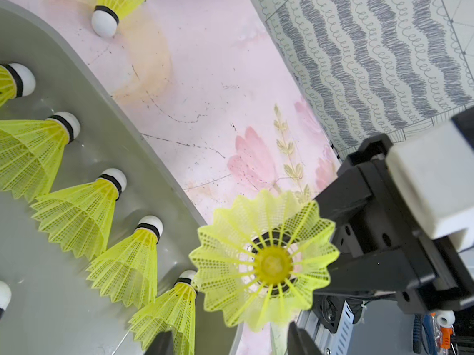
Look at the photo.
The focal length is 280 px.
the corner shuttlecock @ (261, 260) lateral offset from jaws ... Right by 1.5 centimeters
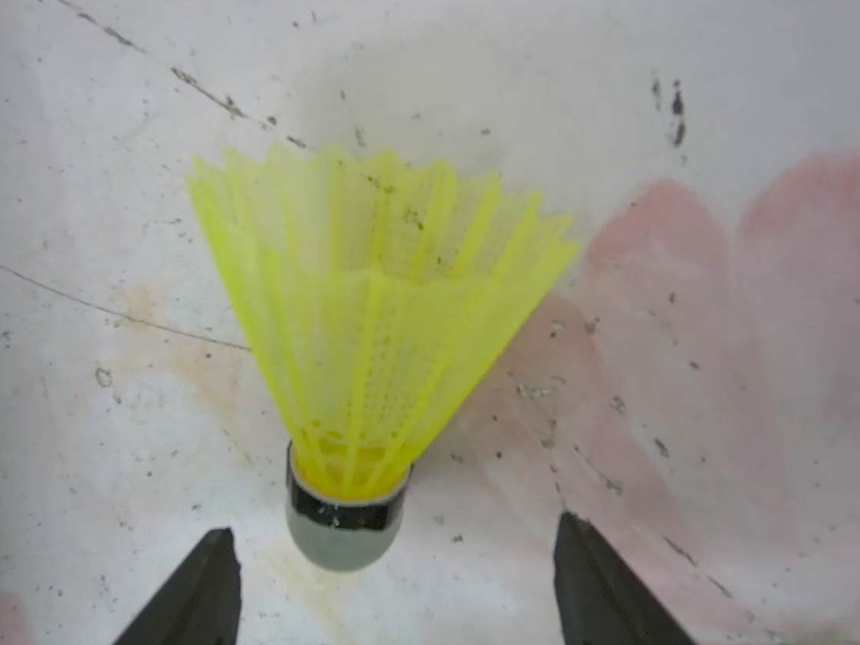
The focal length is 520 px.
the shuttlecock @ (387, 271) lateral offset from jaws ... Left by 0.2 centimeters
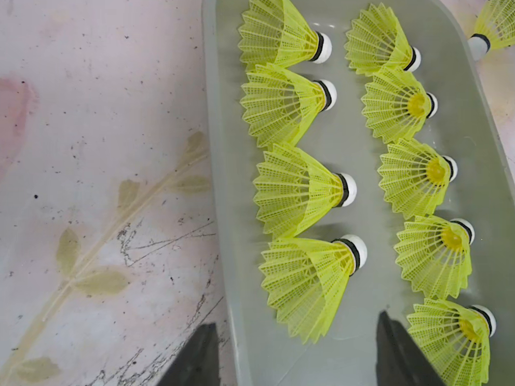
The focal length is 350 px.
the corner shuttlecock @ (397, 103) lateral offset from jaws ... Right by 9.4 centimeters
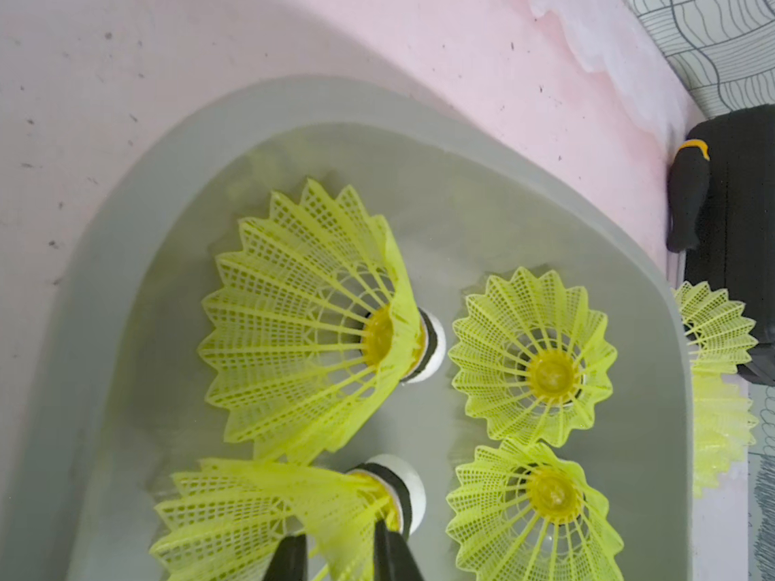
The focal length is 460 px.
the shuttlecock @ (535, 354) lateral offset from jaws ... Right by 8.0 centimeters
